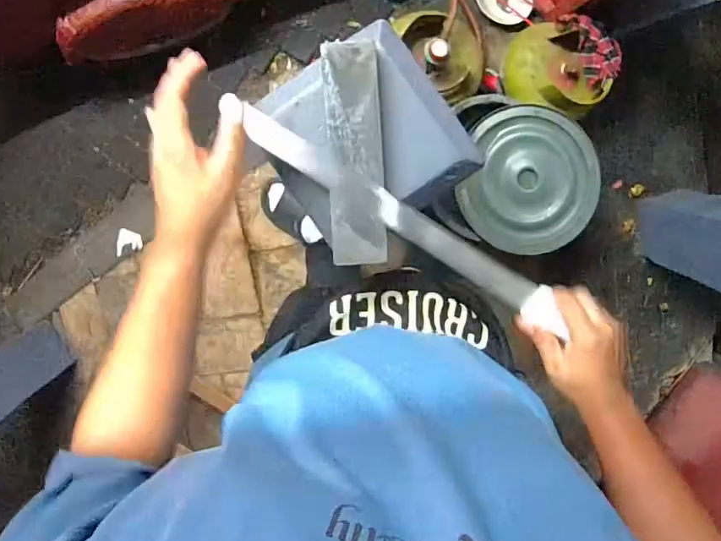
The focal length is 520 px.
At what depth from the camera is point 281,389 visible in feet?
1.486

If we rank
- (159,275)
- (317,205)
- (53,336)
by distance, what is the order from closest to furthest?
(159,275) < (317,205) < (53,336)

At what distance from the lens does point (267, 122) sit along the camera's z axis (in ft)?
1.460

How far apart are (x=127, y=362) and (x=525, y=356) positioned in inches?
17.74

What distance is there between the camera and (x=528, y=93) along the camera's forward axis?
1.114 m

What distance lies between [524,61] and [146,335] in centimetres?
103.1

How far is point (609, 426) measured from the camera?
45.4 centimetres

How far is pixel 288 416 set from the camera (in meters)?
0.388

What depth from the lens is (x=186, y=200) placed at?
41.2 cm

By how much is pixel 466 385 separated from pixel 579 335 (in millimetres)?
160

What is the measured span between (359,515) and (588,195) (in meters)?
0.923

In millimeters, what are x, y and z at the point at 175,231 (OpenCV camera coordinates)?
(-154, -31, 417)

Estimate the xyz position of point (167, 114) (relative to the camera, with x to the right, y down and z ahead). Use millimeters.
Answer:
(-164, -131, 408)

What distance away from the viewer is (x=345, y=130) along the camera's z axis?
0.444 meters

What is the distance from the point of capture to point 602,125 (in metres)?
1.319

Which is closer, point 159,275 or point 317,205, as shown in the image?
point 159,275

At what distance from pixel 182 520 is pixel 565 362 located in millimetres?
391

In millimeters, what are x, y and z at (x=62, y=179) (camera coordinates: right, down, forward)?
(-1032, -295, 1580)

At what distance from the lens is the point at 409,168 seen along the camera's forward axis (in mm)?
467

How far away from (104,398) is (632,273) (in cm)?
142.3

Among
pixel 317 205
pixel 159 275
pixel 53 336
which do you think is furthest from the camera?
pixel 53 336
